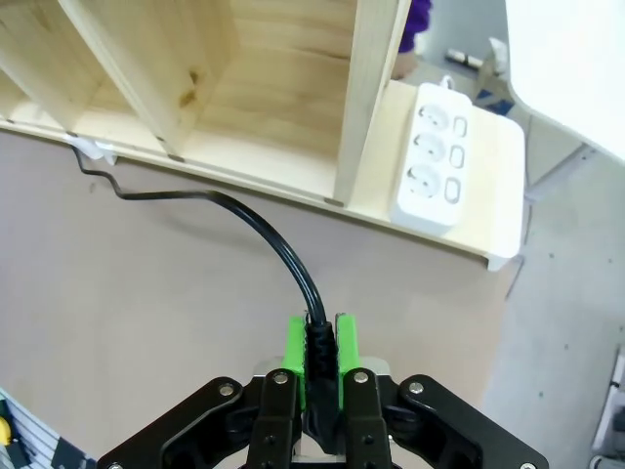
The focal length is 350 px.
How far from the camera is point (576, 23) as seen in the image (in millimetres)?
574

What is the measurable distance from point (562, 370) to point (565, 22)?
1341 millimetres

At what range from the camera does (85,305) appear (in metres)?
0.398

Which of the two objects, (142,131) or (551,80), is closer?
(142,131)

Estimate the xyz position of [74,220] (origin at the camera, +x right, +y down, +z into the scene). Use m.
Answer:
(-0.344, -0.031, 0.429)

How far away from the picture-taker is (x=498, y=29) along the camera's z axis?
1.666 metres

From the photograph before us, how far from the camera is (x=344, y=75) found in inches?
15.73

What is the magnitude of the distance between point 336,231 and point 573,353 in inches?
57.67

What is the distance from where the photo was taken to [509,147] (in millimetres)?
402

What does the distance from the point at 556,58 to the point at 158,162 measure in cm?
75.7

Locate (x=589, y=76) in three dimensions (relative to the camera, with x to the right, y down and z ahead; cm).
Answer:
(59.1, -35.3, 52.6)

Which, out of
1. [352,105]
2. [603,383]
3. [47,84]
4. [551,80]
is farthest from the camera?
[603,383]

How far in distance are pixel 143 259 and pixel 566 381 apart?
1643mm

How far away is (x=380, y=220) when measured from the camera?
0.376 metres

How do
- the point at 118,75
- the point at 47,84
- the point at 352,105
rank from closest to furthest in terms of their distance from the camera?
the point at 352,105 → the point at 118,75 → the point at 47,84

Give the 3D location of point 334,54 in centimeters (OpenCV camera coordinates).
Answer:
(2.6, -23.2, 39.5)

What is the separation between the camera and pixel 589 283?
4.226 ft

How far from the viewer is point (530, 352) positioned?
1216mm

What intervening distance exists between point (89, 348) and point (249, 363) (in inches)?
8.68

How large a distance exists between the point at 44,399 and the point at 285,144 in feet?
1.587

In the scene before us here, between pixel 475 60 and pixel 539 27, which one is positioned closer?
pixel 539 27

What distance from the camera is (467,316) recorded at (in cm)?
39.7
